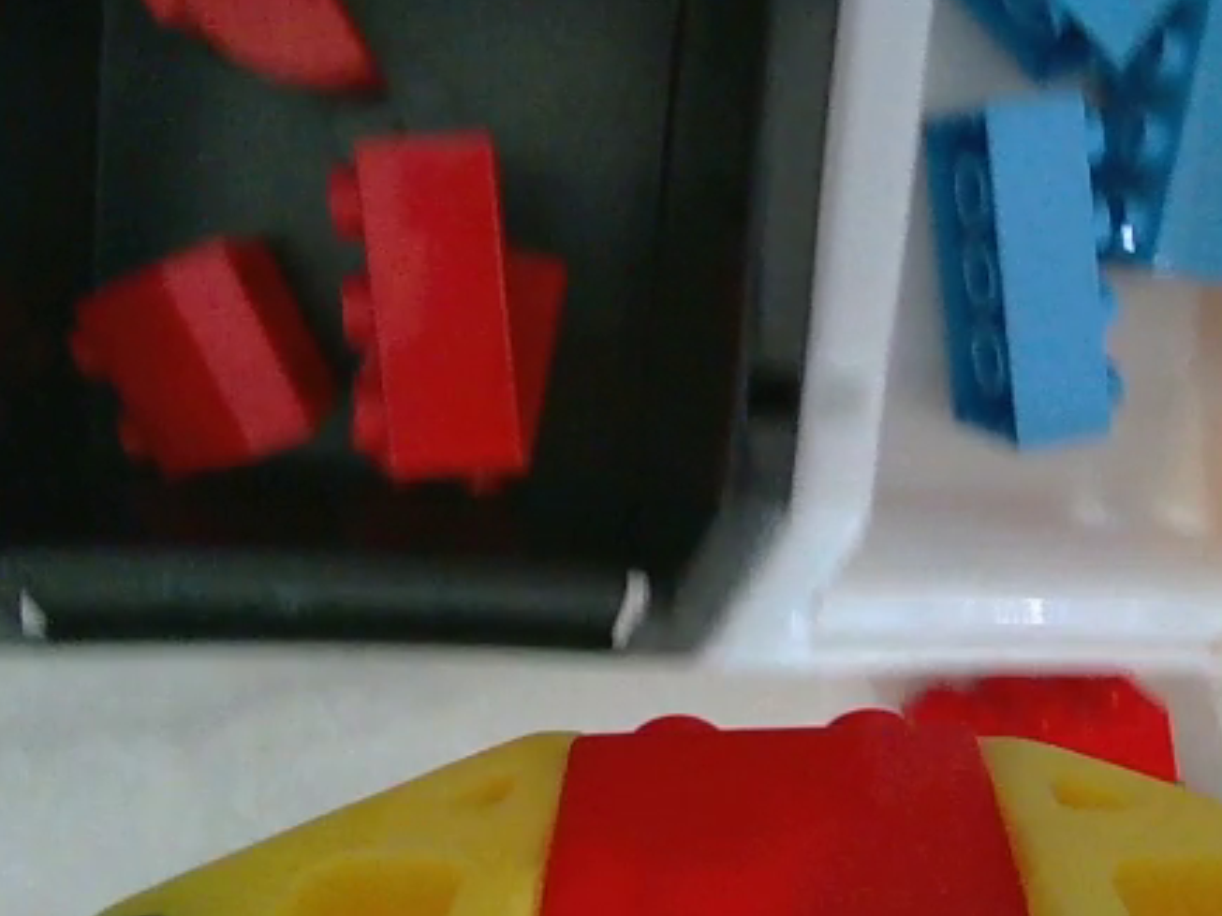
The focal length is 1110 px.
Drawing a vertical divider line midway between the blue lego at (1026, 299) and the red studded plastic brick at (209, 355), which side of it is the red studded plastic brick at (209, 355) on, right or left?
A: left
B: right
A: left
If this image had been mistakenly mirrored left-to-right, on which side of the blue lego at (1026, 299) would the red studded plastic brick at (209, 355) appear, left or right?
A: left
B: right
B: right
